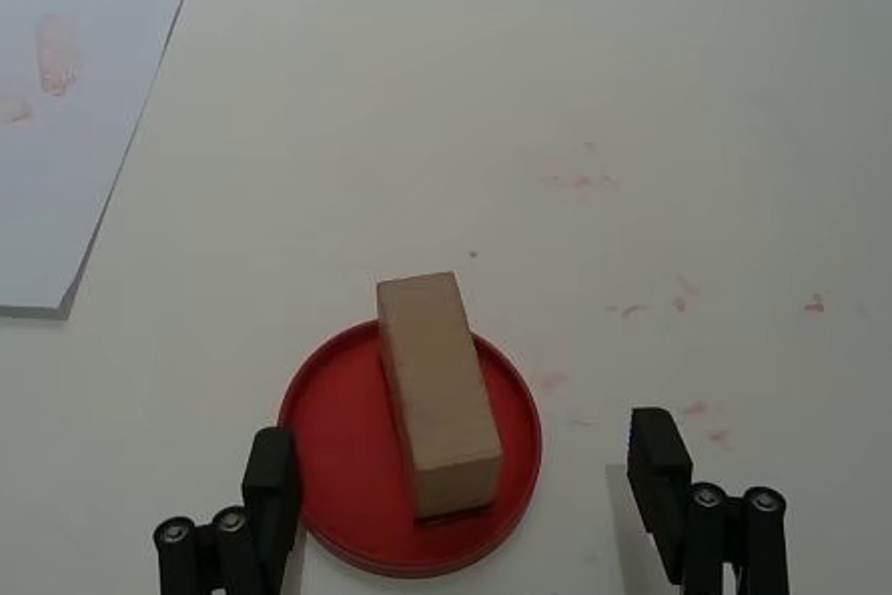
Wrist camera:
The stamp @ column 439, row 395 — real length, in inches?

The true length of the stamp @ column 439, row 395, not its pixel size, is 2.2 in.

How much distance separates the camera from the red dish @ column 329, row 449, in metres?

Along the camera's viewing axis, the red dish @ column 329, row 449 is 0.192 m out.

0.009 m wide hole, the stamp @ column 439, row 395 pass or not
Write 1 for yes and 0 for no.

0

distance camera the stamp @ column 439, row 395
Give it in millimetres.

Looking through the camera, the stamp @ column 439, row 395 is about 170 mm away.

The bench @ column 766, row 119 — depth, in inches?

Along the camera's viewing axis, the bench @ column 766, row 119 is 11.3 in out.

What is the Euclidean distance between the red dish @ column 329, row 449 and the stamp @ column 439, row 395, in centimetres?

The segment joining the red dish @ column 329, row 449 and the stamp @ column 439, row 395 has a length of 3.8 cm.

